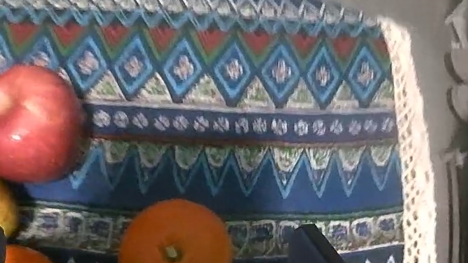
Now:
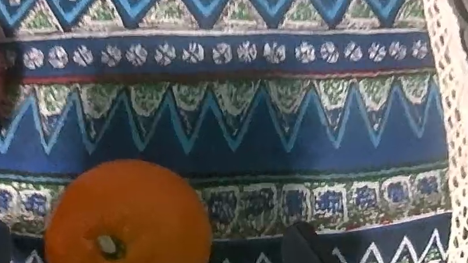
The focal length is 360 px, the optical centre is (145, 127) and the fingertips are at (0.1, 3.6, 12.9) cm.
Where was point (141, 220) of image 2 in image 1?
[192, 238]
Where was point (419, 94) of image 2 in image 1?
[383, 159]
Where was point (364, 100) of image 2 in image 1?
[342, 163]
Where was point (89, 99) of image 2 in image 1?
[144, 153]
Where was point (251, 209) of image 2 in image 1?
[257, 237]
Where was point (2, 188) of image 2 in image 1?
[73, 215]
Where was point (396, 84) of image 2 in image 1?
[366, 151]
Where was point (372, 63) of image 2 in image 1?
[350, 136]
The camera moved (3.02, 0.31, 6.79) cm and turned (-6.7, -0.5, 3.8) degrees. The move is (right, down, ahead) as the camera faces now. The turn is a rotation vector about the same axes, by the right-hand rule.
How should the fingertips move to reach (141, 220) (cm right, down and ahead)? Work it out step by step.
Same point in image 1: (192, 238)
Lens distortion: too large to triangulate
Depth by eye ≈ 11.5 cm
Right of the camera = (x − centre x) × depth / focal length = (141 − 145) × 11.5 / 360 = -0.1 cm
Down from the camera = (y − centre y) × depth / focal length = (220 − 127) × 11.5 / 360 = 3.0 cm
Offset = (right, down, depth) − fingertips = (-0.1, 3.0, 11.5) − (0.1, 3.6, 12.9) = (-0.2, -0.6, -1.4) cm
If I closed now, would that point be between the fingertips? yes
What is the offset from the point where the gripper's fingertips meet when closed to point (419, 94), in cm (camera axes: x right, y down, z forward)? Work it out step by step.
Same point in image 1: (383, 159)
Lens distortion: too large to triangulate
Depth by eye ≈ 14.7 cm
Right of the camera ≈ 14.4 cm
Down from the camera ≈ -1.7 cm
Offset = (right, down, depth) − fingertips = (14.4, -1.7, 14.7) − (0.1, 3.6, 12.9) = (14.3, -5.3, 1.8) cm
If I closed now, would that point be between the fingertips? no
